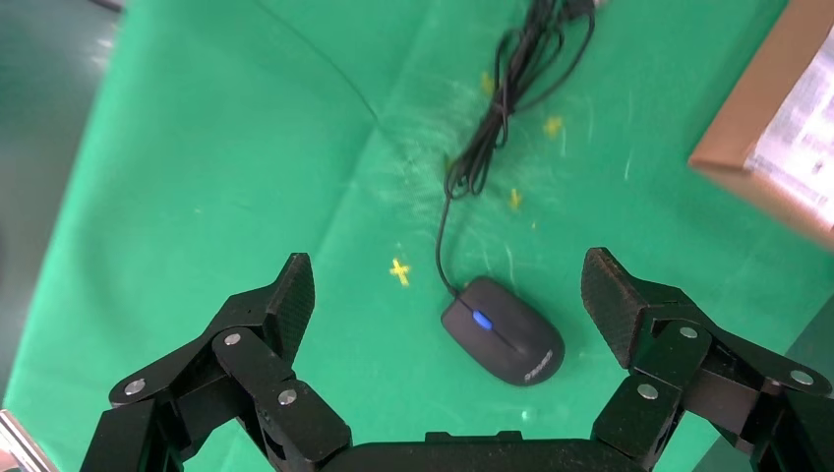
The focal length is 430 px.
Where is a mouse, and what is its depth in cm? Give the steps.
Pixel: (502, 331)
Edges: (457, 294), (552, 374)
Span in pixels = √((552 − 457)² + (374 − 294)²) = 124 px
True span ≈ 9.6 cm
Distance from the camera = focal length × true span ÷ span in pixels = 430 × 9.6 ÷ 124 = 33.3 cm
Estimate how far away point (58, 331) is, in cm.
29.4
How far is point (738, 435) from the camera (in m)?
0.096
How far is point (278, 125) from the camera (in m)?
0.277
